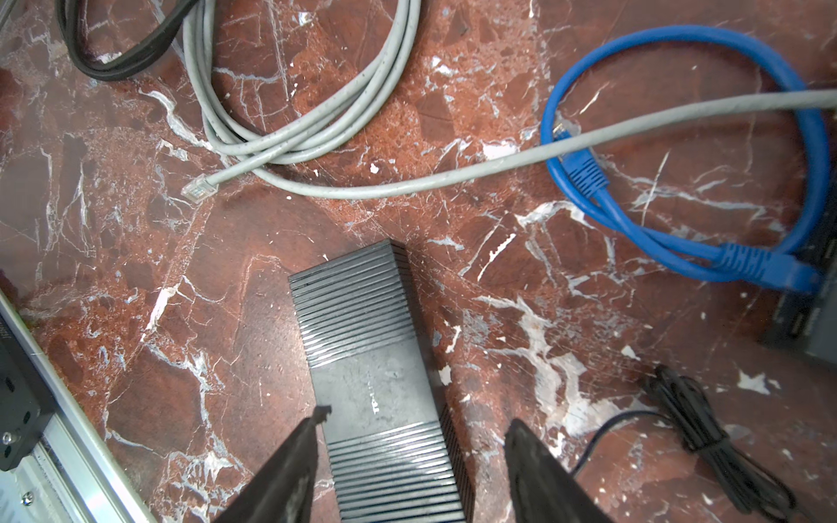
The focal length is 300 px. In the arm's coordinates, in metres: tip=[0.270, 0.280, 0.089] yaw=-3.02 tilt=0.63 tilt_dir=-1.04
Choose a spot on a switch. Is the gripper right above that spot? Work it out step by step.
Switch: pixel (362, 316)
Spot straight below the gripper: (438, 379)
Offset right in the image: about -0.039 m
Offset up in the image: about 0.031 m
Image right, in the arm's axes = (cos(yaw), sin(yaw)) = (cos(-3.02), sin(-3.02)) = (-0.993, -0.121)
Image up, in the arm's axes = (-sin(yaw), cos(yaw)) = (0.121, -0.993)
Move = offset right * image right + offset up * image up = -0.039 * (-0.993, -0.121) + 0.031 * (0.121, -0.993) = (0.042, -0.026) m
New position = tip + move = (0.270, 0.280) + (0.042, -0.026) = (0.312, 0.254) m
Length of the move = sqrt(0.042^2 + (-0.026)^2) = 0.049 m
Lined up (within 0.02 m)? 0.049 >= 0.02, so no
